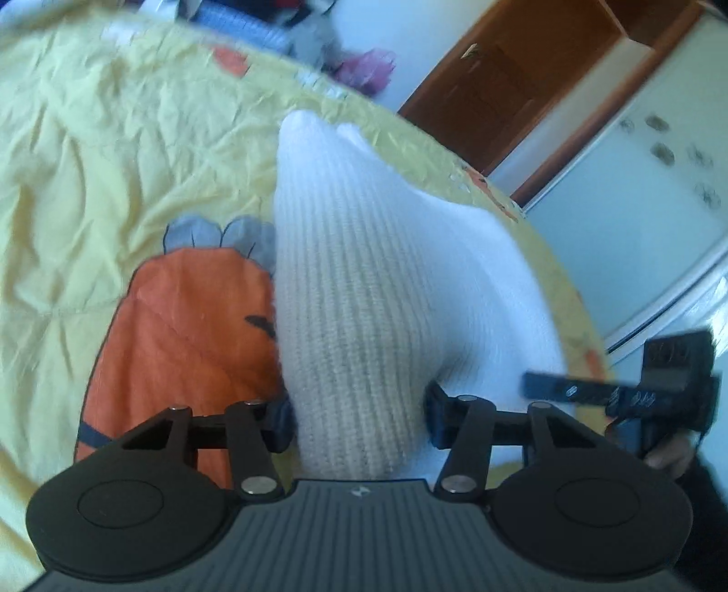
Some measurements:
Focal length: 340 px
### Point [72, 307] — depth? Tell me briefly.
I'd estimate 0.106 m.

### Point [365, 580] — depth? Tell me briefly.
I'd estimate 0.038 m.

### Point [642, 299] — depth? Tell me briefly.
I'd estimate 0.856 m.

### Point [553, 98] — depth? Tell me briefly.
I'd estimate 1.966 m.

